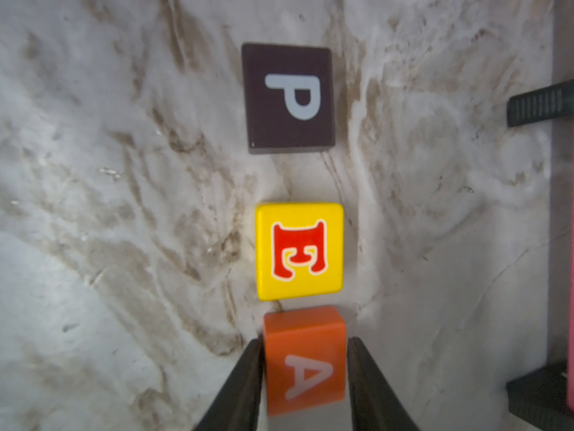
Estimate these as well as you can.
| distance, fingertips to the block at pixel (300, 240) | 46 mm |
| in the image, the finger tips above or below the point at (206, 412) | above |
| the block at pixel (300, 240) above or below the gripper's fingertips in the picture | above |
